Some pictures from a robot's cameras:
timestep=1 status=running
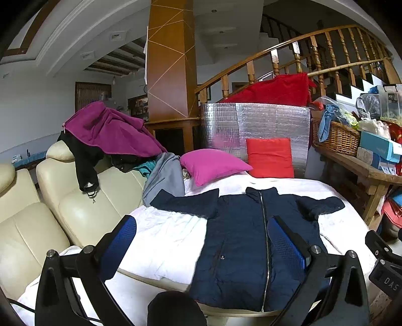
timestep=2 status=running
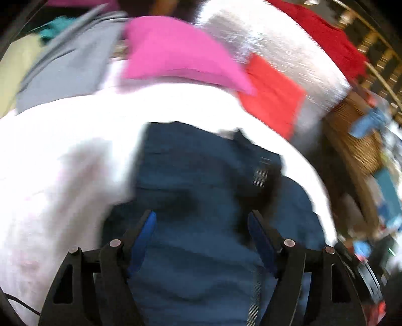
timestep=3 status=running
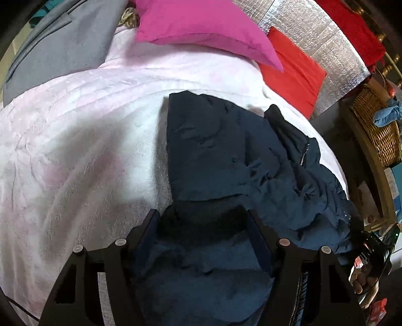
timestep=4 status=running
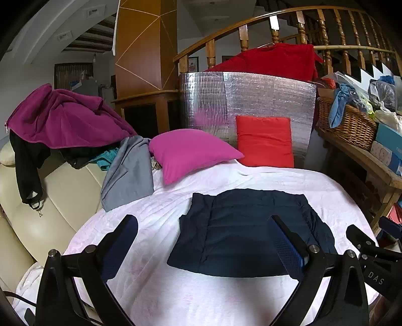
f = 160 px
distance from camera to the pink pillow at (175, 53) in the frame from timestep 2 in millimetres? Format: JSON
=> {"value_mm": 269}
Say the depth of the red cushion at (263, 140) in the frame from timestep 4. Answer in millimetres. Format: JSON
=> {"value_mm": 978}
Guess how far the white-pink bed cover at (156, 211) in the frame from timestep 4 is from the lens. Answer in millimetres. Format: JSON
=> {"value_mm": 589}
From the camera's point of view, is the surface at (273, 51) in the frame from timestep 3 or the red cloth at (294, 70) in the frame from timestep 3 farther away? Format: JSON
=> {"value": "red cloth at (294, 70) in the frame from timestep 3"}
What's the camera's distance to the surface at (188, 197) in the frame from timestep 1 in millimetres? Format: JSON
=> {"value_mm": 817}
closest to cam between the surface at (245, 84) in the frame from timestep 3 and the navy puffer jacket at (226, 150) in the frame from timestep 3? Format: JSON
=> {"value": "navy puffer jacket at (226, 150) in the frame from timestep 3"}
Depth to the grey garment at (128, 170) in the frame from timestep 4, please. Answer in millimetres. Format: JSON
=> {"value_mm": 704}
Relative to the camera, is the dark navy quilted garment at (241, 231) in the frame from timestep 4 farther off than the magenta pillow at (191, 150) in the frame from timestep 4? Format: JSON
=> {"value": false}
